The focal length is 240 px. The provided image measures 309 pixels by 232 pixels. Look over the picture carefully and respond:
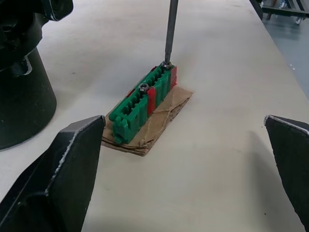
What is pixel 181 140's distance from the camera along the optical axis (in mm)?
108

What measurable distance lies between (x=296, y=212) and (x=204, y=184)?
0.03 m

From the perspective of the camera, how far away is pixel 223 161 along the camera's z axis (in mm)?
98

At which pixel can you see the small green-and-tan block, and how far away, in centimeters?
[143,106], 10.2 centimeters

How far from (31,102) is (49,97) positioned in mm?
14

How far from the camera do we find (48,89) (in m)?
0.12

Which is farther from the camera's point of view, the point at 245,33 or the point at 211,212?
the point at 245,33

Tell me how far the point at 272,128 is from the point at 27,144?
10.4cm

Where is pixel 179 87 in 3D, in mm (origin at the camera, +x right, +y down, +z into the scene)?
(14, -16, 134)

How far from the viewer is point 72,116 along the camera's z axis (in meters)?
0.12

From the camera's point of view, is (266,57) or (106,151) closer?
(106,151)

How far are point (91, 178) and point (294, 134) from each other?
0.07 metres

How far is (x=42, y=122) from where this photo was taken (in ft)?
0.37

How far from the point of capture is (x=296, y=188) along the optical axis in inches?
2.95

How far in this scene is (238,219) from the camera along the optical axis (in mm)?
82

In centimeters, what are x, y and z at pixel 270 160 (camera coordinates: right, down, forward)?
(4.9, 1.9, 10.0)

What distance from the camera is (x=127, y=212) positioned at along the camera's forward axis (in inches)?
3.32

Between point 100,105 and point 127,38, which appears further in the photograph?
point 127,38
